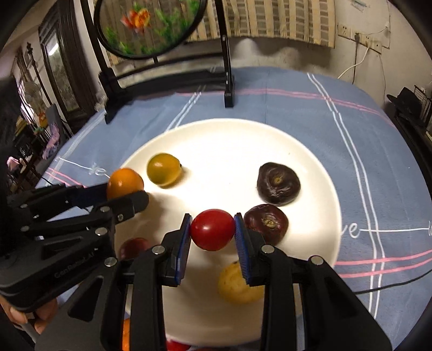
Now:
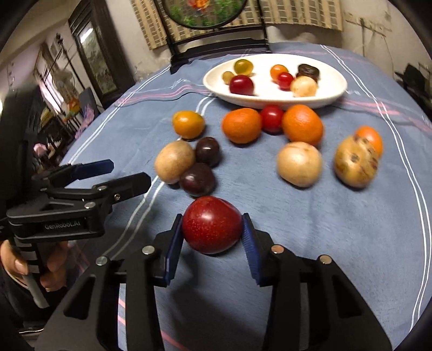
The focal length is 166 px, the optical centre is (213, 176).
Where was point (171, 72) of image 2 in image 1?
[107, 121]
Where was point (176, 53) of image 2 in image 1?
[114, 92]
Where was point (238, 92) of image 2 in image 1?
hidden
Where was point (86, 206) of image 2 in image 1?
on the gripper
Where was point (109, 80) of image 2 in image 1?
[72, 98]
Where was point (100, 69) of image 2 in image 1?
[63, 85]
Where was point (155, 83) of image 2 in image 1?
[85, 143]
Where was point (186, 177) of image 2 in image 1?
out of view
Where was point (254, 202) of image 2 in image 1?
out of view
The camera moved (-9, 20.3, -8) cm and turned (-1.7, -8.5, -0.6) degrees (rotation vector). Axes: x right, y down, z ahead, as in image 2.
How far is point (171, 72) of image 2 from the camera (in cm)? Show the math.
In image 1: (107, 121)
Lens distortion: too large to triangulate
Depth ~ 49.1 cm
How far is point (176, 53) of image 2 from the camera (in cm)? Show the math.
In image 1: (114, 92)
Lens distortion: too large to triangulate
Depth ~ 50.0 cm
